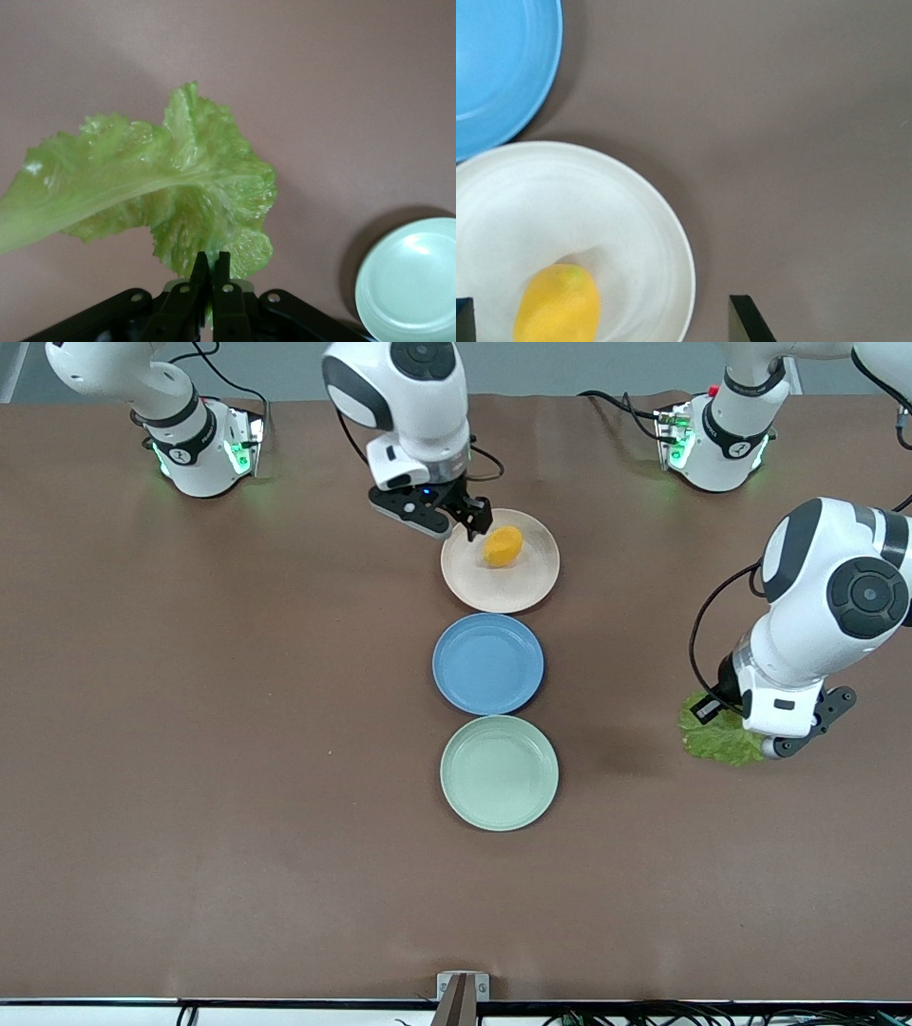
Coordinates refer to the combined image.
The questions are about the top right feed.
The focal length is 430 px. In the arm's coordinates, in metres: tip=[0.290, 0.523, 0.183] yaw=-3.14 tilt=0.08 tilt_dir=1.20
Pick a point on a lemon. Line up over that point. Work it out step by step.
Lemon: pixel (557, 321)
Going straight down, the gripper lands at: (619, 188)
Gap right in the image ≈ -0.040 m
Gap up in the image ≈ -0.077 m
Image right, in the arm's axes = (cos(yaw), sin(yaw)) = (cos(-3.14), sin(-3.14)) = (-1.000, -0.002)
Image up, in the arm's axes = (-sin(yaw), cos(yaw)) = (0.002, -1.000)
Move = gap right × image right + gap up × image up = -0.040 × (-1.000, -0.002) + (-0.077) × (0.002, -1.000) = (0.040, 0.077) m
Goal = tip + move = (0.290, 0.523) + (0.040, 0.077) = (0.330, 0.600) m
Length of the move = √(0.040² + 0.077²) = 0.087 m
Lined up to begin with (within 0.02 m)? 0.087 ≥ 0.02, so no
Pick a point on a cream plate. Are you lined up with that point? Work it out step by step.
Cream plate: pixel (483, 235)
Going straight down, the gripper lands at: (619, 188)
Gap right in the image ≈ -0.106 m
Gap up in the image ≈ -0.039 m
Image right, in the arm's axes = (cos(yaw), sin(yaw)) = (cos(-3.14), sin(-3.14)) = (-1.000, -0.002)
Image up, in the arm's axes = (-sin(yaw), cos(yaw)) = (0.002, -1.000)
Move = gap right × image right + gap up × image up = -0.106 × (-1.000, -0.002) + (-0.039) × (0.002, -1.000) = (0.106, 0.039) m
Goal = tip + move = (0.290, 0.523) + (0.106, 0.039) = (0.396, 0.562) m
Length of the move = √(0.106² + 0.039²) = 0.113 m
Lined up (within 0.02 m)? 0.113 ≥ 0.02, so no
